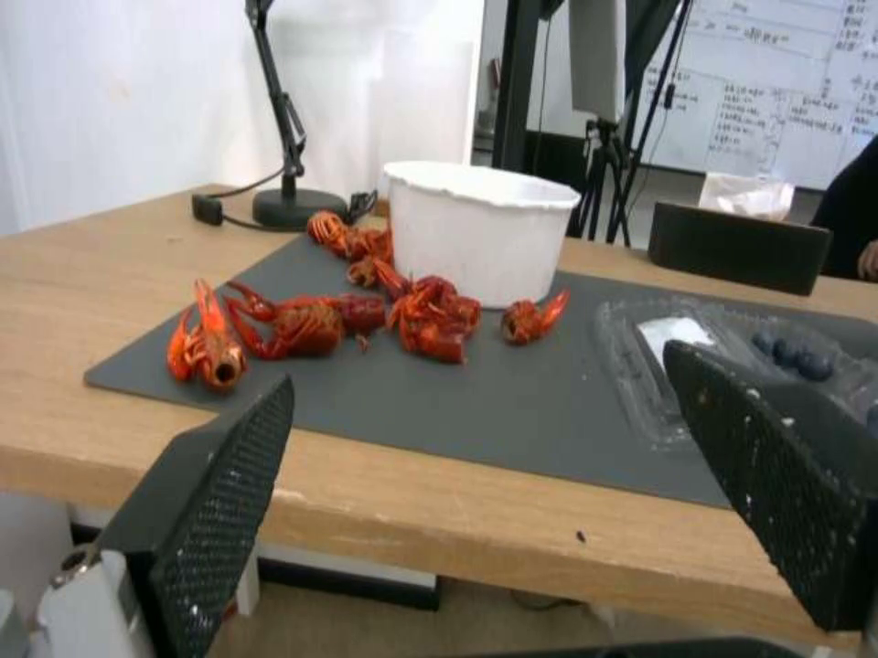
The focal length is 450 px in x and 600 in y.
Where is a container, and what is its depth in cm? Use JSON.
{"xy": [480, 227], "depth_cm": 42.6}
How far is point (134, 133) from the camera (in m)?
0.837
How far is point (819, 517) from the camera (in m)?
0.071
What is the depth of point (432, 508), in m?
0.231
